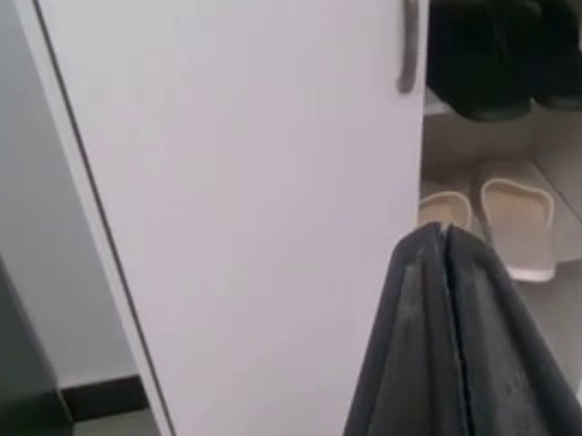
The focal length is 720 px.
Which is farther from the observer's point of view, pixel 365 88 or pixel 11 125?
pixel 11 125

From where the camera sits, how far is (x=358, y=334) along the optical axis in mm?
649

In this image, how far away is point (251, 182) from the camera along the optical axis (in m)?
0.545

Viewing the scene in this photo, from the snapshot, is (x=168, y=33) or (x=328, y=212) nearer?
(x=168, y=33)

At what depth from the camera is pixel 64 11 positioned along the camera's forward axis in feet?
1.489

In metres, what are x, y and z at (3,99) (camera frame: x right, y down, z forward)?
(-0.281, -0.115, 0.759)

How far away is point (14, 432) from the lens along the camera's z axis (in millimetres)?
805

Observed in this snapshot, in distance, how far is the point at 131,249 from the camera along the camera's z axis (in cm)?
56.3

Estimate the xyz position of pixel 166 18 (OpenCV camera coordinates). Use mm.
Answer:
(-74, -122, 466)

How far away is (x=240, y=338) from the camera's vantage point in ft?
2.090

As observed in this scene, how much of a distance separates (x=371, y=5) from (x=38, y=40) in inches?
8.22

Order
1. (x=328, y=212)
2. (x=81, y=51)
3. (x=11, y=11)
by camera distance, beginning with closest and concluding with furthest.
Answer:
(x=81, y=51) → (x=328, y=212) → (x=11, y=11)

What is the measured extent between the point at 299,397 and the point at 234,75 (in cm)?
34.6

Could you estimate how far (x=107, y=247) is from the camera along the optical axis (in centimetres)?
55.6

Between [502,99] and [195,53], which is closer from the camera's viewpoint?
[195,53]

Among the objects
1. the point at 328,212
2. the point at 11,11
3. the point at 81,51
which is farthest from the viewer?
the point at 11,11

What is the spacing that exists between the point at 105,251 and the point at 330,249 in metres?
0.176

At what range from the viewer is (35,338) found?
94.5 centimetres

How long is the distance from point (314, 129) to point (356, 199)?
7.4 cm

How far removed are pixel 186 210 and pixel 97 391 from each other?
555 mm

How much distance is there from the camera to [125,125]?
19.78 inches

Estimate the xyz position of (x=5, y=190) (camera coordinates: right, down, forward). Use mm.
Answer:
(-304, -26, 818)

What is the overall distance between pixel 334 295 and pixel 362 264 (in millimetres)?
40
